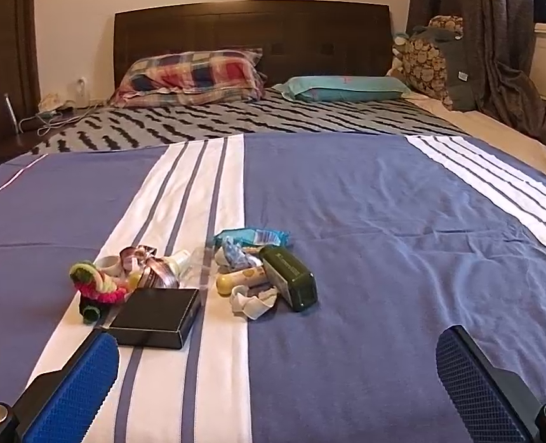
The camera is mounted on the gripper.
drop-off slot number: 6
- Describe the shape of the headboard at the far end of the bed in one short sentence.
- The headboard is roughly rectangular, with a gently curved top edge.
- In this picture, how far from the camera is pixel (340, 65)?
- about 75.3 inches
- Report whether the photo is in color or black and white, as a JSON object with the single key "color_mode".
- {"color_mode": "color"}
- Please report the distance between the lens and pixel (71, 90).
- about 76.9 inches
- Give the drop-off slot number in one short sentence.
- The drop-off slot number is 6.
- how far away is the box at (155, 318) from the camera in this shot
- about 13.2 inches
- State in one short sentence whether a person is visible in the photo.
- No, there is no person visible in the photo.
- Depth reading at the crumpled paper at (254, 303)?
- about 14.1 inches
